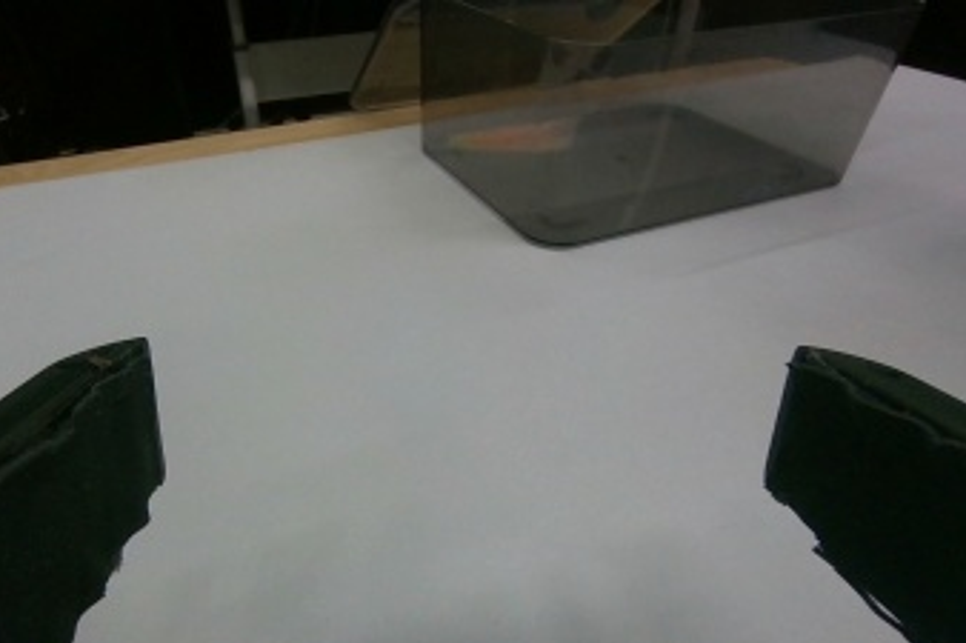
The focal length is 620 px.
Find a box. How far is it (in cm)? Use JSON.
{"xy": [627, 115], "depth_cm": 27.9}
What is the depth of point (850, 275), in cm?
29.4
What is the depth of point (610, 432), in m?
0.217
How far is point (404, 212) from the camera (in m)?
0.348
